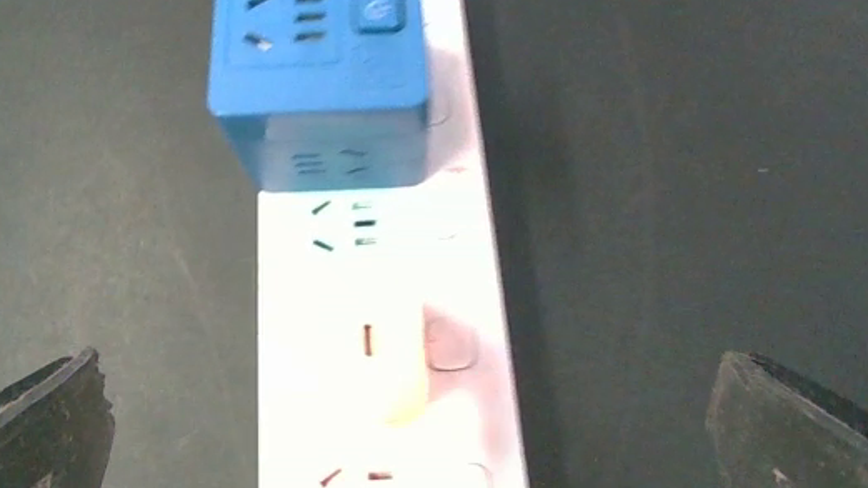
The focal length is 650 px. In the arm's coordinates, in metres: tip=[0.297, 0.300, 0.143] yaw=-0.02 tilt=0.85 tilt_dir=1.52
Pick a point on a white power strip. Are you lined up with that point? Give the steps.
White power strip: at (392, 448)
Going straight down, the gripper lands at: (400, 407)
Offset right in the picture ≈ -0.001 m
Offset up in the picture ≈ -0.010 m
Picture right, in the arm's axes = (cos(yaw), sin(yaw)) = (cos(-0.02), sin(-0.02)) = (1.000, -0.020)
Picture up, in the arm's axes = (-sin(yaw), cos(yaw)) = (0.020, 1.000)
Move = offset right · picture right + offset up · picture up = -0.001 · (1.000, -0.020) + (-0.010) · (0.020, 1.000) = (-0.001, -0.010) m
Goal = tip + move = (0.297, 0.300) + (-0.001, -0.010) = (0.296, 0.290) m
Length of the move = √((-0.001)² + (-0.010)²) = 0.010 m
Lined up (within 0.02 m)? 0.010 < 0.02, so yes
